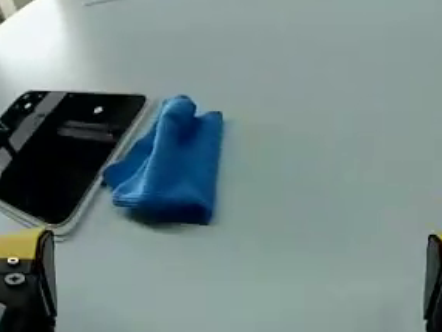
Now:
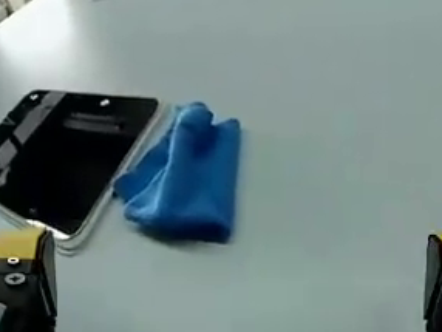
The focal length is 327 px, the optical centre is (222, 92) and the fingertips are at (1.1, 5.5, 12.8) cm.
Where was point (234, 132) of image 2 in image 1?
[216, 123]
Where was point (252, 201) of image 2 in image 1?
[236, 188]
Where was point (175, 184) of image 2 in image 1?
[159, 170]
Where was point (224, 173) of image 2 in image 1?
[207, 160]
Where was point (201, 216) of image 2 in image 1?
[184, 198]
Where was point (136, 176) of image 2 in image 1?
[124, 165]
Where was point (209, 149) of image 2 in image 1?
[192, 138]
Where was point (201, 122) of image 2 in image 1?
[185, 113]
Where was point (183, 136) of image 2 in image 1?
[167, 126]
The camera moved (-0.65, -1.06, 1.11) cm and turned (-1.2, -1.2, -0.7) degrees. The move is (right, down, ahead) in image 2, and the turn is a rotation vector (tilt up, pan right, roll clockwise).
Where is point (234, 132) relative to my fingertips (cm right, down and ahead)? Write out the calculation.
In image 1: (216, 123)
Lens distortion: small
Without the rotation = (216, 123) rotated by (1.2, 1.2, 0.7) degrees = (223, 116)
Disparity in y = 116 - 132 = -16 px
Pixels from centre = 116 - 92 = 24 px
Depth = (focal length × move down - pixels from centre × move ahead) / disparity = (327 × (-1.06) - 24 × 1.11) / (-16) = (-346.62 - 26.64) / (-16) = -373.26 / (-16) = 23.3 cm
Right of the camera = (x - centre x) × depth / focal length = (234 - 222) × 23.3 / 327 = 0.9 cm
Down from the camera = (y - centre y) × depth / focal length = (132 - 92) × 23.3 / 327 = 2.9 cm
From the fingertips = (right, down, depth) - fingertips = (0.9, 2.9, 23.3) - (1.1, 5.5, 12.8) = (-0.2, -2.6, 10.5) cm
Between the fingers? no
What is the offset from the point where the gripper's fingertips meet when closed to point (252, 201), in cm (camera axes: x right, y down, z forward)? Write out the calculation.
In image 1: (236, 188)
Lens distortion: too large to triangulate
Depth by eye ≈ 20.0 cm
Right of the camera ≈ 1.9 cm
Down from the camera ≈ 7.0 cm
From the fingertips = (right, down, depth) - fingertips = (1.9, 7.0, 20.0) - (1.1, 5.5, 12.8) = (0.8, 1.5, 7.2) cm
Between the fingers? no
